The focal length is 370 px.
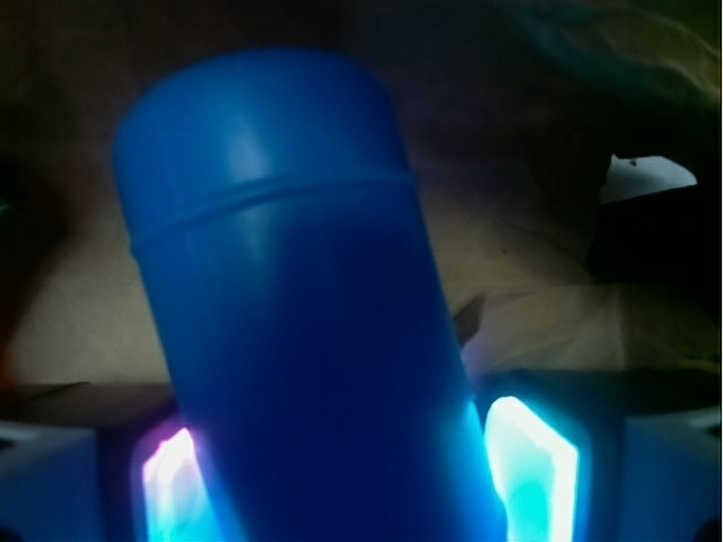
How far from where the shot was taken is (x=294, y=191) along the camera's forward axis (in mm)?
53

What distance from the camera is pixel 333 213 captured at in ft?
0.176

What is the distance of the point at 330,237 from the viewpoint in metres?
0.054
